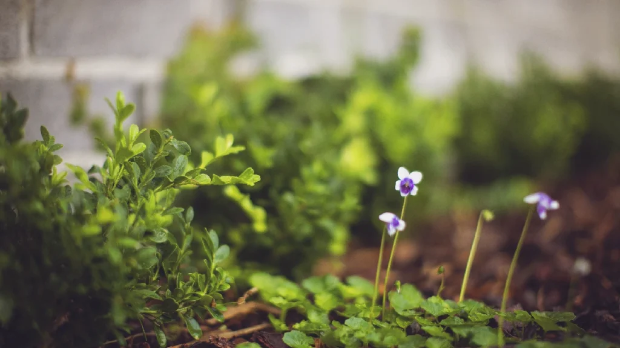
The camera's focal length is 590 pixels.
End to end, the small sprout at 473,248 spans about 6.1 cm.
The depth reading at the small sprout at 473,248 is 37.9 cm.
